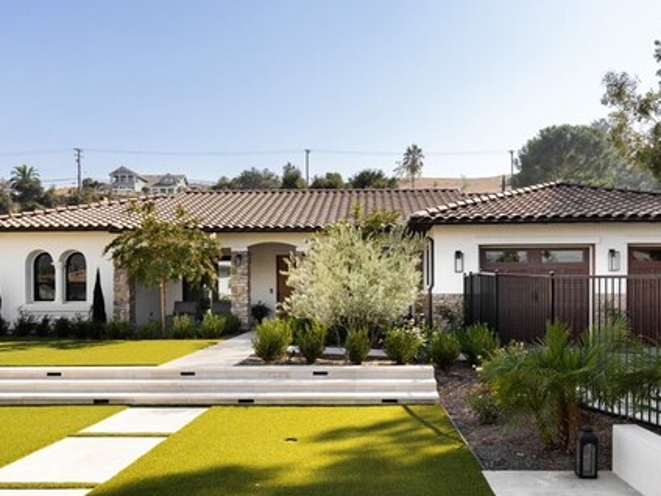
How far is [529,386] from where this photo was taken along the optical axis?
18.3 feet

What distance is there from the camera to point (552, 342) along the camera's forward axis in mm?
5729

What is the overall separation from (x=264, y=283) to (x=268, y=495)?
14607mm

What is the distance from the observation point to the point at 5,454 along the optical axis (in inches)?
254

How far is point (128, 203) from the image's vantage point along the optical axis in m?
18.9

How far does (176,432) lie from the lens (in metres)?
7.31

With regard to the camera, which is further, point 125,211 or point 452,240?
point 125,211

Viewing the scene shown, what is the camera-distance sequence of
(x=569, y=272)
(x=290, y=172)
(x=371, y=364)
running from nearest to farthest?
(x=371, y=364), (x=569, y=272), (x=290, y=172)

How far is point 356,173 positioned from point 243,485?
116 ft

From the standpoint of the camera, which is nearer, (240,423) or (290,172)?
(240,423)

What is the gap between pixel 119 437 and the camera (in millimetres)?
7149

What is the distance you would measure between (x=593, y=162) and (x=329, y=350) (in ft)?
200

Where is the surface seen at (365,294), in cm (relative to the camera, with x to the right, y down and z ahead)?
(70, 90, 1059)

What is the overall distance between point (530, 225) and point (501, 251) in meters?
1.04

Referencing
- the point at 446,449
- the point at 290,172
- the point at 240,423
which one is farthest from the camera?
the point at 290,172

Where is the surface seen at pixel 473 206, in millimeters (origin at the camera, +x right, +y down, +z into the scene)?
(3955, -1144, 14691)

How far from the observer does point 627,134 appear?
23473mm

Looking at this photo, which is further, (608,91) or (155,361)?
(608,91)

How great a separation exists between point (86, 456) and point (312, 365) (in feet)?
14.9

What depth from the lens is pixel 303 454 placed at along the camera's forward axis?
6.16m

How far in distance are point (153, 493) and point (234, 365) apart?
5295 millimetres

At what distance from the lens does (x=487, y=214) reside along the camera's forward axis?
1381cm

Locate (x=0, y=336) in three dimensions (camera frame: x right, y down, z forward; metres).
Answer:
(-9.93, 2.66, 16.88)
